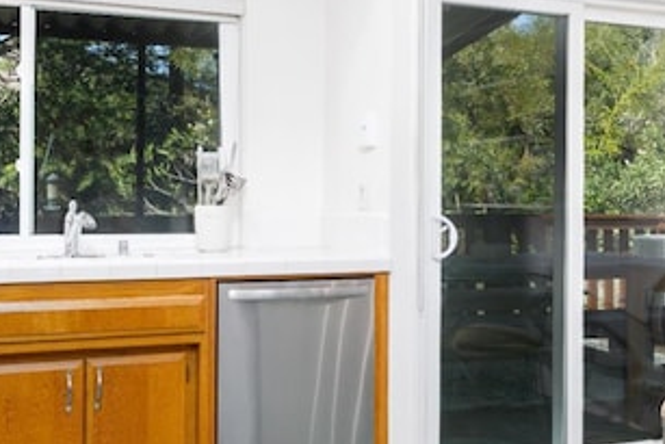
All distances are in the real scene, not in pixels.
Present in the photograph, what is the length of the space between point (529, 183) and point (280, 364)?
1.30 metres

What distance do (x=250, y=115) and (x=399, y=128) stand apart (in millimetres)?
748

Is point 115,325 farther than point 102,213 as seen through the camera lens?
No

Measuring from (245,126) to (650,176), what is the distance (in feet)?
5.87

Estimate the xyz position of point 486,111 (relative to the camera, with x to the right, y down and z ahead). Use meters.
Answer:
(0.61, -0.45, 3.24)

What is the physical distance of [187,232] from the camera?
3391 mm

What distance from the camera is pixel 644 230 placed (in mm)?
3601

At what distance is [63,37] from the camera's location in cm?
316

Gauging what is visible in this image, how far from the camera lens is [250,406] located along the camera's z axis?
2.77m

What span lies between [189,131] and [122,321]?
1.08 metres

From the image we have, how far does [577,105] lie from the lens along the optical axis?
3338 mm

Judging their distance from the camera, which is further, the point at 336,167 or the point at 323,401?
the point at 336,167

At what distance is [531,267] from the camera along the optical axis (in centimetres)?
334

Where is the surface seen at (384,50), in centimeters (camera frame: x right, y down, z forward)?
(19, -65, 299)

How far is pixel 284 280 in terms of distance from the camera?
9.24 ft

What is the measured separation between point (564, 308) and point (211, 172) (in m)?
1.57

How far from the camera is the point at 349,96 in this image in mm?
3278

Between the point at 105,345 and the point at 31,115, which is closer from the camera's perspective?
the point at 105,345

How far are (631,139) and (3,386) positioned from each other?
8.97 feet

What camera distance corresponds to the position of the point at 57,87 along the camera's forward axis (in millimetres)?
3150

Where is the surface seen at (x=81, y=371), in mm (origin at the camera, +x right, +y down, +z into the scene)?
(-835, 495, 2567)
